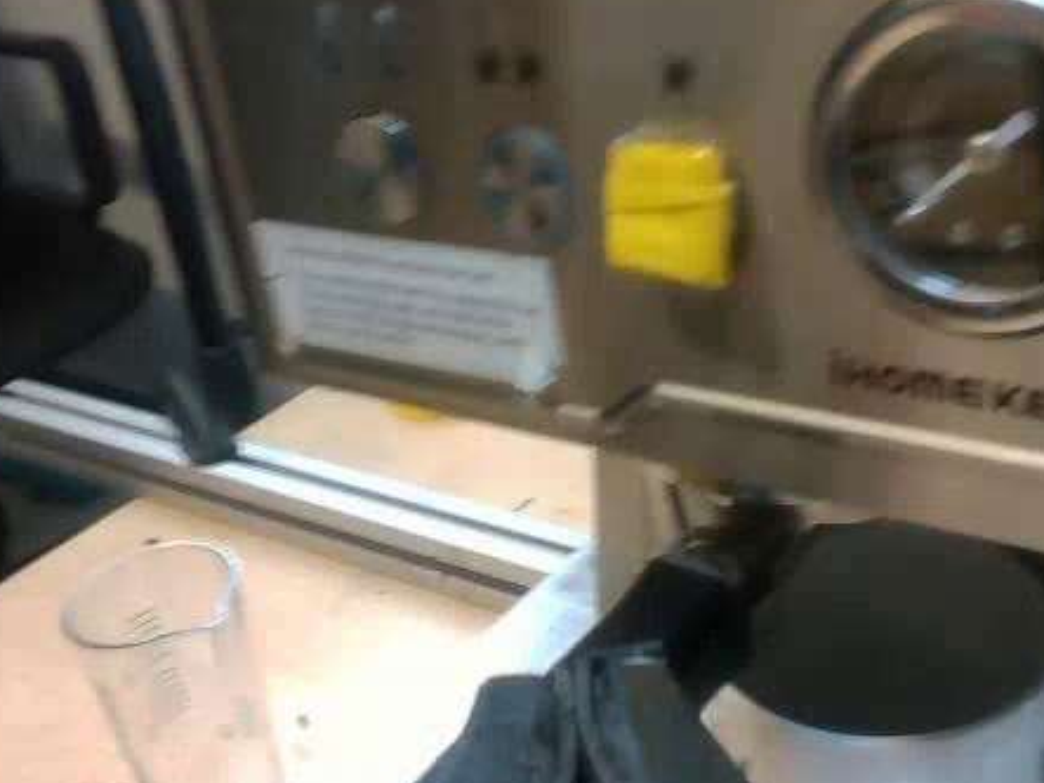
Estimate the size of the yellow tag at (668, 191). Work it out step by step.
Real size ≈ 2.0 cm
Endpoints: (666, 278), (670, 141)
Size in the image = sqrt((670 - 666)^2 + (278 - 141)^2) = 137 px
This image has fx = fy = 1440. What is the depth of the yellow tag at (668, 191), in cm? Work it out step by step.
Distance = focal length * real size / size in the image = 1440 * 2.0 / 137 = 21.0 cm
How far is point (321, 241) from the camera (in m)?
0.269
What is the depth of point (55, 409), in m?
0.785
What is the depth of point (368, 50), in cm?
24.0
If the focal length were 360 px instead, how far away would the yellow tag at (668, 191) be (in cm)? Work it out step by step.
Distance = focal length * real size / size in the image = 360 * 2.0 / 137 = 5.3 cm
